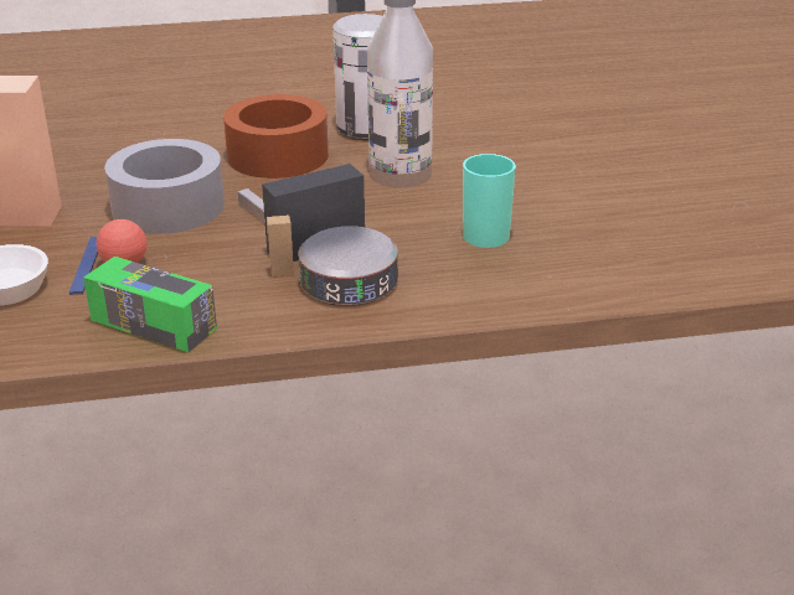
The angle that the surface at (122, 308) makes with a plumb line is 0 degrees.
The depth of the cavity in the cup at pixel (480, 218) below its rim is 7cm.
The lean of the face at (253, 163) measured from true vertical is 0 degrees.
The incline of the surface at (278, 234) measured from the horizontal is 90 degrees.
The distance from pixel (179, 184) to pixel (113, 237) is 9cm.
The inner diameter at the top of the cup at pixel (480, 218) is 4cm.
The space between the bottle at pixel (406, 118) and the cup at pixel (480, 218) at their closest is 10cm.
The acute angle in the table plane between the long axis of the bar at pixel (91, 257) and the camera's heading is 2 degrees.
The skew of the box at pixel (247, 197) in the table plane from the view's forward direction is 35 degrees.
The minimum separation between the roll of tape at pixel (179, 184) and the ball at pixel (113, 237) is 4cm.
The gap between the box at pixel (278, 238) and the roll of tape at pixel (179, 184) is 11cm.
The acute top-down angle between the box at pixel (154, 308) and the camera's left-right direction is 28 degrees.
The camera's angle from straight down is 58 degrees.
